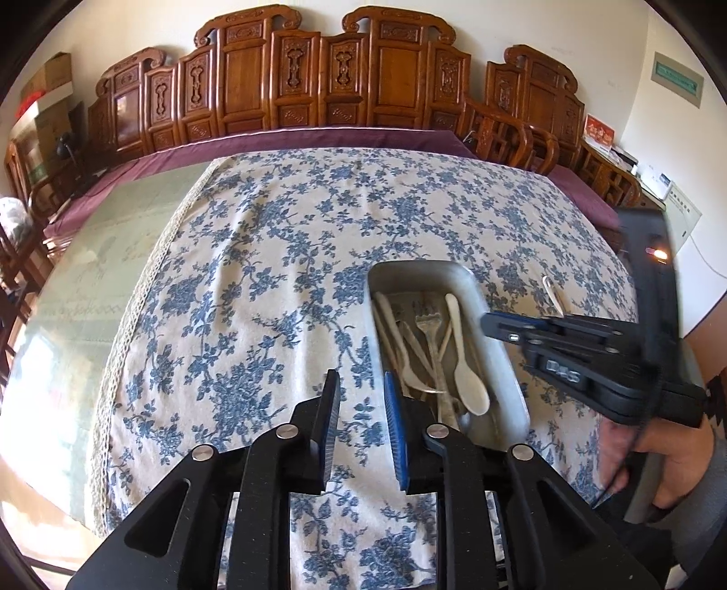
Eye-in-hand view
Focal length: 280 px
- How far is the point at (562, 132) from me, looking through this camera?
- ~105.4 cm.
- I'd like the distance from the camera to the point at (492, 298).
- ~34.8 cm.
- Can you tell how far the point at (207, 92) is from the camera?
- ~86.3 cm.
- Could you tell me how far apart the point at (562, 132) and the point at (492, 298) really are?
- ~156.7 cm.
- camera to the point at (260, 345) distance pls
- ~28.3 cm.
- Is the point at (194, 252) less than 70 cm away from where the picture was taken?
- Yes.
